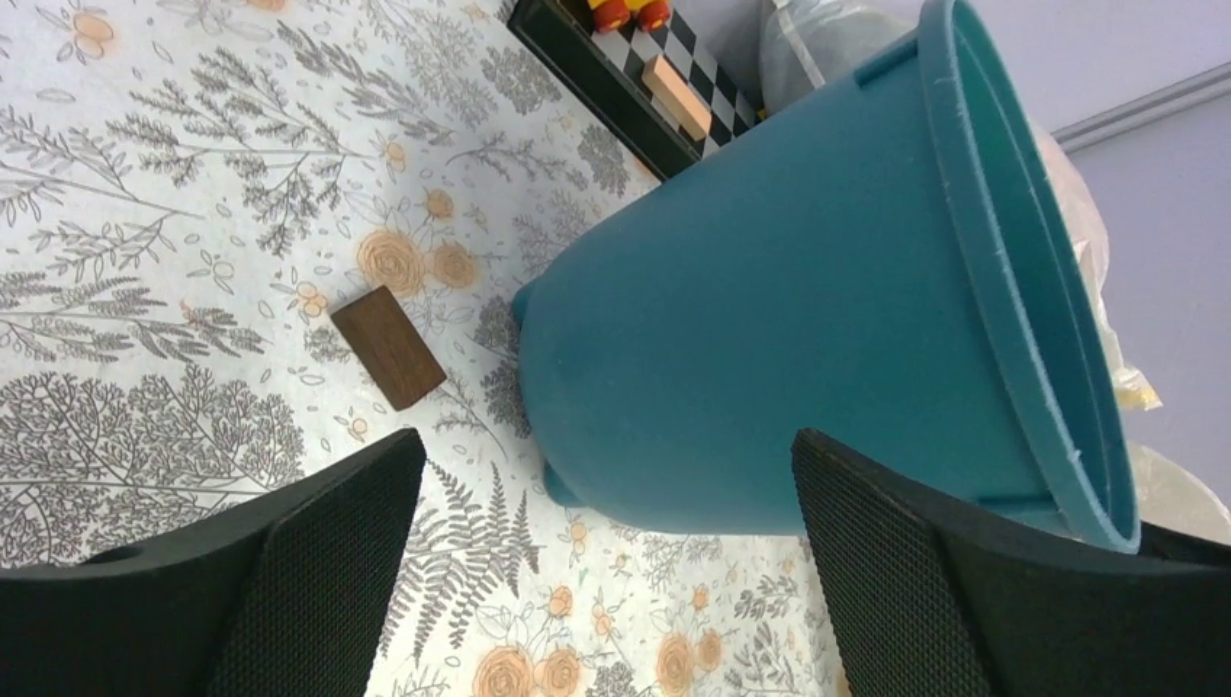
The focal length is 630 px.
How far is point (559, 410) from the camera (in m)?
0.336
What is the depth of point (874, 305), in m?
0.211
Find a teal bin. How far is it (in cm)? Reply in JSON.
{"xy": [831, 289], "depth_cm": 22.2}
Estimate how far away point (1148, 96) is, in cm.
76.1
